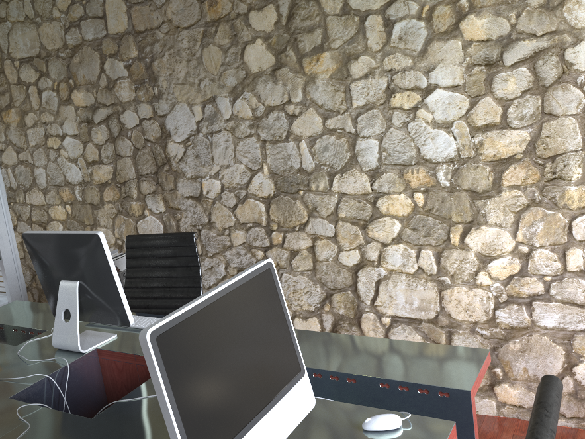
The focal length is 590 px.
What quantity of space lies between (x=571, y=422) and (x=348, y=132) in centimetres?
165

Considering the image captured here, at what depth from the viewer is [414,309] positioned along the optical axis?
2.94 meters

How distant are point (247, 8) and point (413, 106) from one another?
1012mm

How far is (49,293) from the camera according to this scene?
254 centimetres

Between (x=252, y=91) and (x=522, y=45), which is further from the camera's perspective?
(x=252, y=91)

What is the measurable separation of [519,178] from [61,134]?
9.54ft

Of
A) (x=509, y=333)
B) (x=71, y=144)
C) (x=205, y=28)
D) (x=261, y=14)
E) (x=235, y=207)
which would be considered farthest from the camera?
(x=71, y=144)

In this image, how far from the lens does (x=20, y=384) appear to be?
216cm

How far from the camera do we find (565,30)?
230 centimetres

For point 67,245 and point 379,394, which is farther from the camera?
point 67,245

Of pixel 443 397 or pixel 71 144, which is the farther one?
pixel 71 144

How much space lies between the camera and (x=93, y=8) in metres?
3.48

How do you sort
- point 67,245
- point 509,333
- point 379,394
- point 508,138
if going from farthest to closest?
point 509,333
point 508,138
point 67,245
point 379,394

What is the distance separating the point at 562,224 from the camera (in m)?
2.49

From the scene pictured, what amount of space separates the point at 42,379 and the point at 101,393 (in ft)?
1.00

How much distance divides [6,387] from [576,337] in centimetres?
230

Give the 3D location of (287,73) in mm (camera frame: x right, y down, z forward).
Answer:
(-25, -739, 2933)

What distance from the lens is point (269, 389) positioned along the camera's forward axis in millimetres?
1457

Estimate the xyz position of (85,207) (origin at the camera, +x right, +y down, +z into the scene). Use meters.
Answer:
(-1.41, -0.08, 3.96)

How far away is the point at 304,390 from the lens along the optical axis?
5.18 feet

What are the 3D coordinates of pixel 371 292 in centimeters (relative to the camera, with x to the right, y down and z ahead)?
(40, 37, 303)

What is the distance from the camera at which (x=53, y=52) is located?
12.3ft

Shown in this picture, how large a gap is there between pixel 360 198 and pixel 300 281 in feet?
2.01
